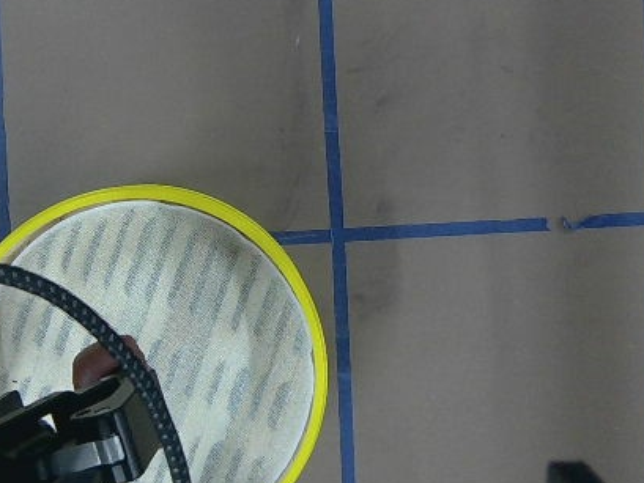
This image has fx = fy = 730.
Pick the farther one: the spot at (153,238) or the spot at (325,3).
the spot at (325,3)
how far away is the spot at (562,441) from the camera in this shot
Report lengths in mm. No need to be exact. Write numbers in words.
five hundred fifty-seven millimetres
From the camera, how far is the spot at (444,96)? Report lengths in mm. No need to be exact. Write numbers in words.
five hundred thirty-five millimetres
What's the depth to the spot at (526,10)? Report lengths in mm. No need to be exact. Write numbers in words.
five hundred thirty-five millimetres
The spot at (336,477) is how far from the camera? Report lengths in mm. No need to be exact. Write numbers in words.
five hundred forty-six millimetres
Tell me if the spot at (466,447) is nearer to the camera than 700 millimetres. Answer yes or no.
yes
